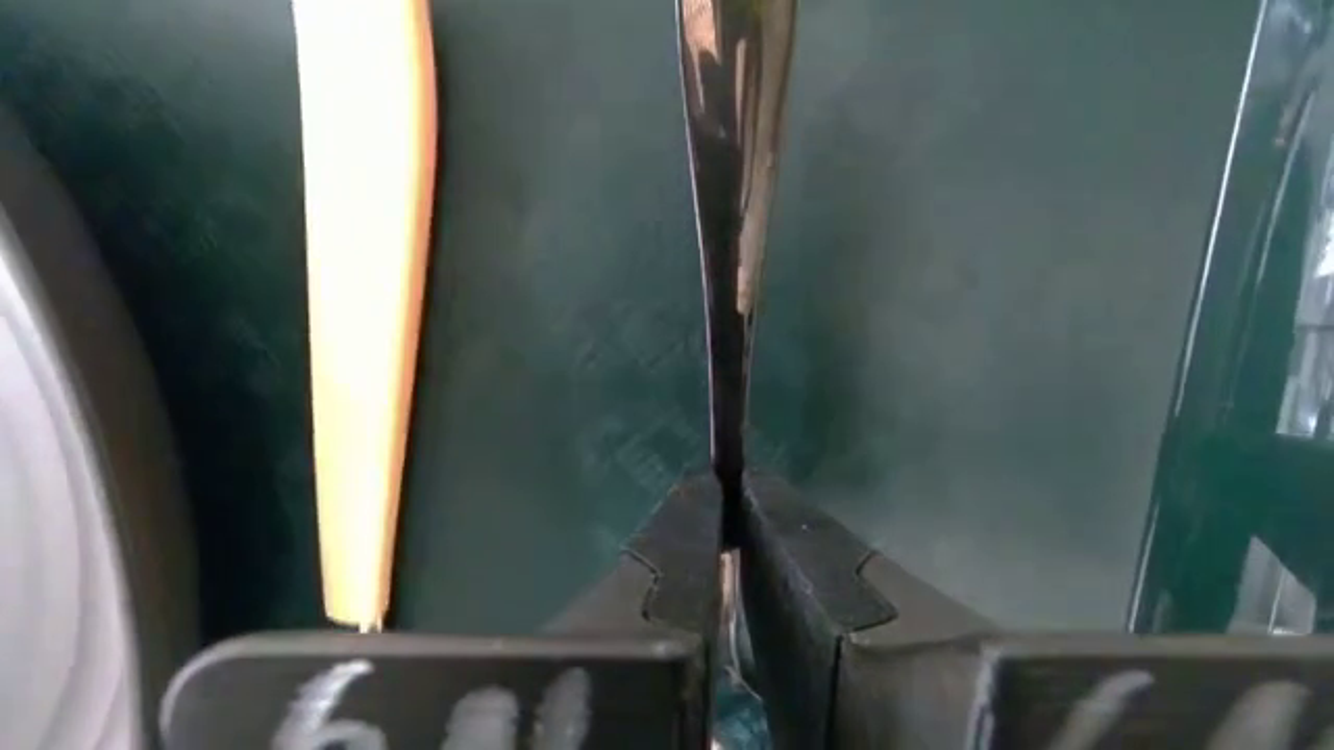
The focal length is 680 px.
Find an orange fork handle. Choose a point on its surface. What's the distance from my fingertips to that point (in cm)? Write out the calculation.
Where the fingertips would meet: pixel (734, 498), depth ≈ 11.0 cm
Orange fork handle: pixel (363, 313), depth ≈ 10.9 cm
Ahead = object depth - fingertip depth = 10.9 - 11.0 = -0.1 cm
Right of the fingertips ≈ -6.0 cm
Down from the fingertips ≈ -3.0 cm
Distance = √(ahead² + right² + down²) = √((-0.1)² + (-6.0)² + (-3.0)²) = 6.7 cm
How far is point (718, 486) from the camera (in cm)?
9.5
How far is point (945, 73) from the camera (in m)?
0.10
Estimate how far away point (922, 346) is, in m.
0.11
